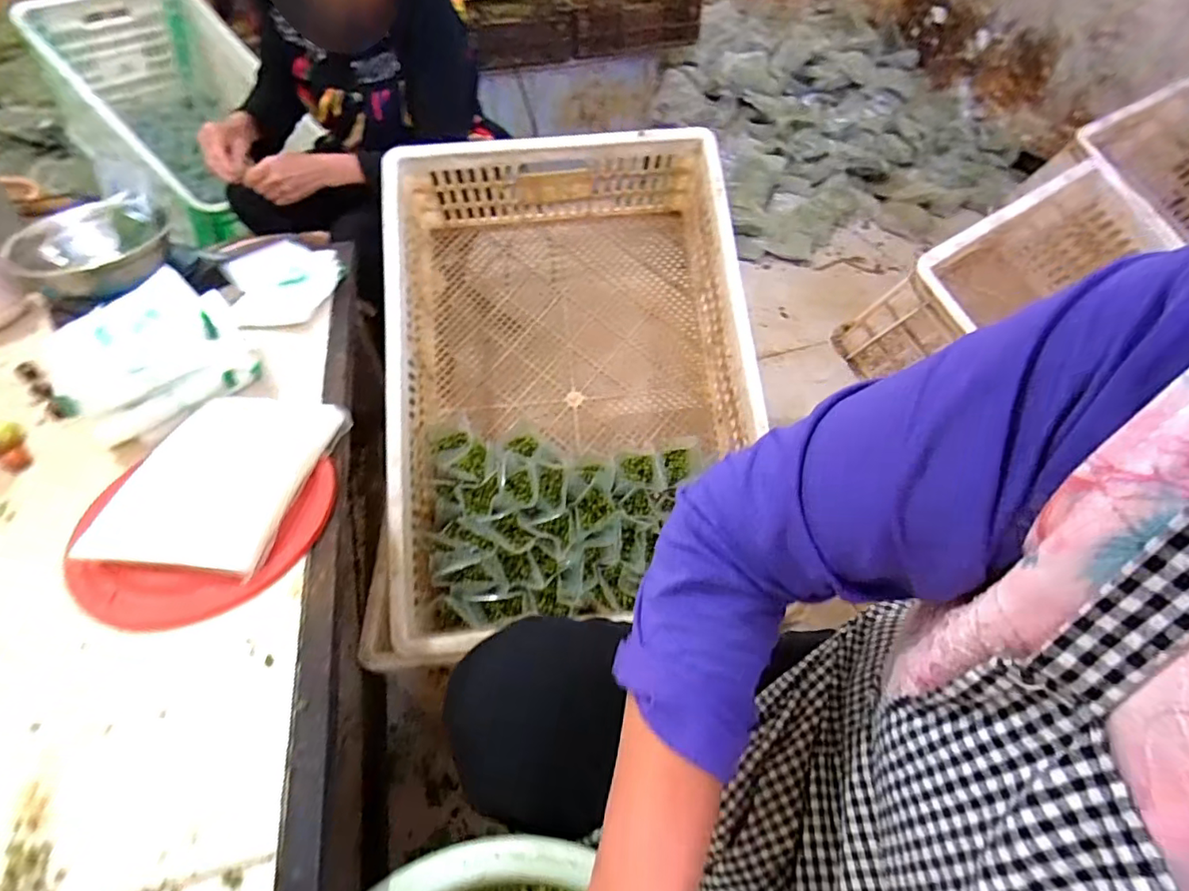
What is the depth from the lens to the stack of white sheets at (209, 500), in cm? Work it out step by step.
Edge pixels: (68, 556), (348, 414)
Physical span across the line of sight ≈ 31.0 cm
Span in pixels = √((348 − 68)² + (556 − 414)²) = 314 px
Focal length ≈ 550 px
Distance = focal length × physical span ÷ span in pixels = 550 × 31.0 ÷ 314 = 54.3 cm
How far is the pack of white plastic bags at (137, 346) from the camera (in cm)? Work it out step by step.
Edge pixels: (57, 408), (229, 306)
Physical span across the line of sight ≈ 21.9 cm
Span in pixels = √((229 − 57)² + (408 − 306)²) = 200 px
Distance = focal length × physical span ÷ span in pixels = 550 × 21.9 ÷ 200 = 60.2 cm
